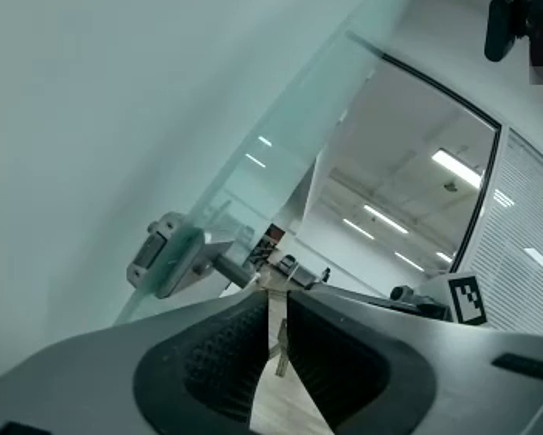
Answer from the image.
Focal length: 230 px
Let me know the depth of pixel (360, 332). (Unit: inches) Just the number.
2.9
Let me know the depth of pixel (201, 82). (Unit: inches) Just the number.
11.8
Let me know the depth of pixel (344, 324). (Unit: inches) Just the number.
3.1
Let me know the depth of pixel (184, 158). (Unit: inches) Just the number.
15.0
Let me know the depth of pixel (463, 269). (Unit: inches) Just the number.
36.5
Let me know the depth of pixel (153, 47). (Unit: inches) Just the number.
7.8
